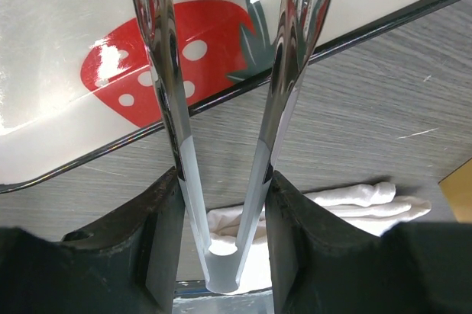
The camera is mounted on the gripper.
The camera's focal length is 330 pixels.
Of the two sideways gaps around the white cloth at (364,203), is the gap to the left border the smaller one?
no
If the image were cropped to keep only x >= width / 2, would the part of the white strawberry-print tray at (29,84) be cut out?
yes
Sweeping sideways from the photo's centre, which direction gets you to the edge without ever passing the white strawberry-print tray at (29,84), left or right?
right
